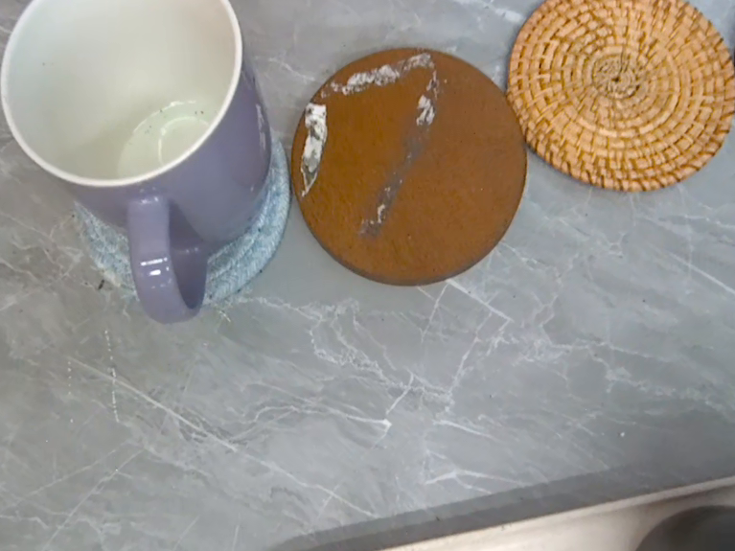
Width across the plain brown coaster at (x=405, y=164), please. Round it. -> The plain brown coaster at (x=405, y=164): about 11 cm.
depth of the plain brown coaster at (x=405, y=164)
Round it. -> About 30 cm from the camera.
